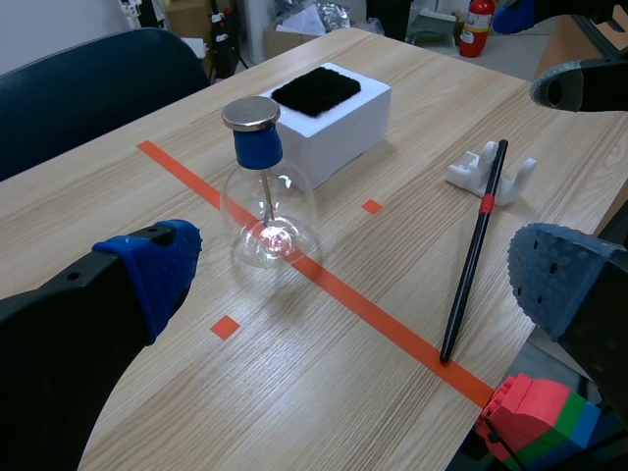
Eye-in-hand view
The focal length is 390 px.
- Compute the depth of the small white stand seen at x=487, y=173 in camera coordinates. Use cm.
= 45.3
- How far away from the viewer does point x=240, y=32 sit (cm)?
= 240.6
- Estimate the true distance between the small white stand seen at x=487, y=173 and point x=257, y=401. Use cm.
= 35.6
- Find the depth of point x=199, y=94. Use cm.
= 64.4
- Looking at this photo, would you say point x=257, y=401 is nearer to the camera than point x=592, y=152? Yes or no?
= Yes
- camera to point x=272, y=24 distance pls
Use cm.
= 234.0
